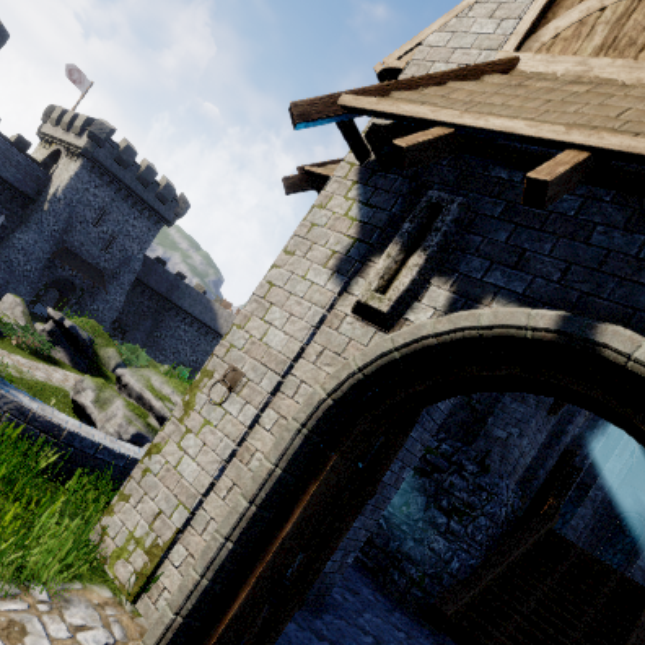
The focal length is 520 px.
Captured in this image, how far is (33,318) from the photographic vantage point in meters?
43.4

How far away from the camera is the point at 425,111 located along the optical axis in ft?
14.1

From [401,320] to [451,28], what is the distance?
329 centimetres

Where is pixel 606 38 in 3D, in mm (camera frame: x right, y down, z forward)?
(2466, -2436, 4938)

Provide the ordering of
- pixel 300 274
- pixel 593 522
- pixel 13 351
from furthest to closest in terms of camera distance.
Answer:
1. pixel 593 522
2. pixel 13 351
3. pixel 300 274

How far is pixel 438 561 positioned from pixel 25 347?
53.2 ft

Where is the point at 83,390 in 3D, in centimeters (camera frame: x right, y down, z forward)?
(-671, 195, 1426)

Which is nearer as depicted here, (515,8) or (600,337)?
(600,337)

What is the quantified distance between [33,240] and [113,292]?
8768mm

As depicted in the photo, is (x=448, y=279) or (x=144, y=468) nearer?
(x=448, y=279)

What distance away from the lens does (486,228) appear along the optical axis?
4.55m

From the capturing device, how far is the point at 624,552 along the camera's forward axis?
29537mm

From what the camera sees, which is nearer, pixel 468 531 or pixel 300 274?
pixel 300 274

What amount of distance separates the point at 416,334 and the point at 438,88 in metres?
2.30

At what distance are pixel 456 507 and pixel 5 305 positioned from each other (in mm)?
19358

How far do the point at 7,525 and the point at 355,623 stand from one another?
5458mm

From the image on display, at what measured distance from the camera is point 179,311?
57.5 meters

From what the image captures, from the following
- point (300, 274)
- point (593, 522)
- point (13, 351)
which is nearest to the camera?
point (300, 274)

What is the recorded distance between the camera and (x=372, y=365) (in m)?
4.20

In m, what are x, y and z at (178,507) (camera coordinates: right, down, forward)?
(-1.34, 1.73, 4.64)

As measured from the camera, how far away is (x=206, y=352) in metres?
56.6

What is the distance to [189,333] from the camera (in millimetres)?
57111

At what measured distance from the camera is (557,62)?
494 centimetres
